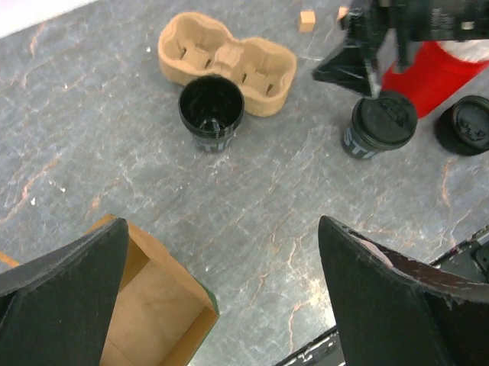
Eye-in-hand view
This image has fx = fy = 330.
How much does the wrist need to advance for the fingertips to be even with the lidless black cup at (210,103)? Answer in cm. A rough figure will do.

33

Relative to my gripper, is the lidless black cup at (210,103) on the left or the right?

left

